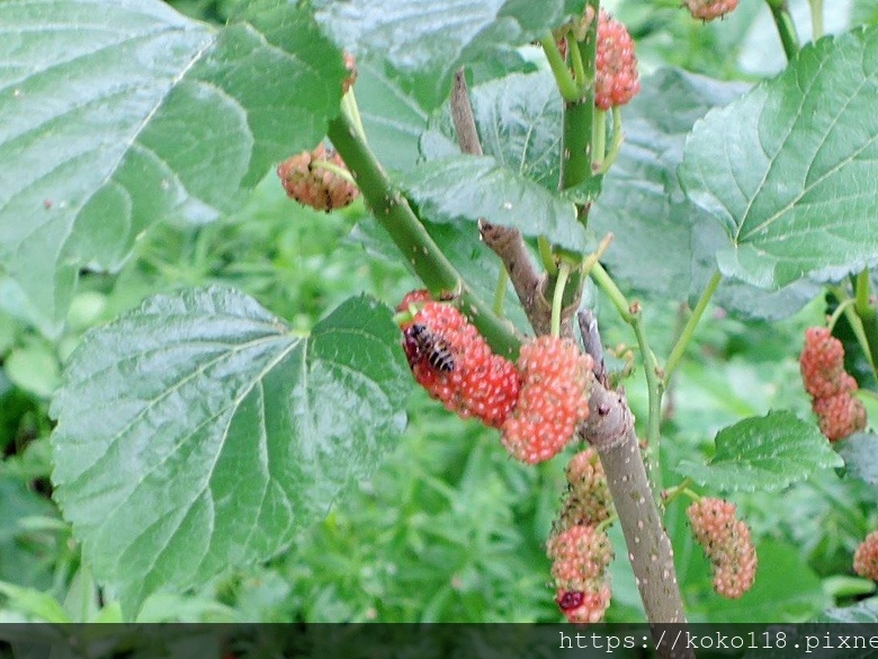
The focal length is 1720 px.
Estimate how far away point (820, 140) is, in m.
0.273
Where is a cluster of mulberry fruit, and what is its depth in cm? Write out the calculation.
Position in the image: (498, 381)
Opposite edges: (401, 323), (579, 422)
Size in the image = √((579 − 401)² + (422 − 323)²) = 204 px
Actual size ≈ 3.0 cm
Depth = focal length × actual size ÷ size in the image = 1720 × 3.0 ÷ 204 = 25.3 cm
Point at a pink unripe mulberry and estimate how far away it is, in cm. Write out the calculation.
Position in the image: (457, 363)
Opposite edges: (403, 299), (505, 418)
Size in the image = √((505 − 403)² + (418 − 299)²) = 157 px
Actual size ≈ 2.3 cm
Depth = focal length × actual size ÷ size in the image = 1720 × 2.3 ÷ 157 = 25.2 cm
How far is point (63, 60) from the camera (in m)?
0.226
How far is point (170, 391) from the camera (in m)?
0.264
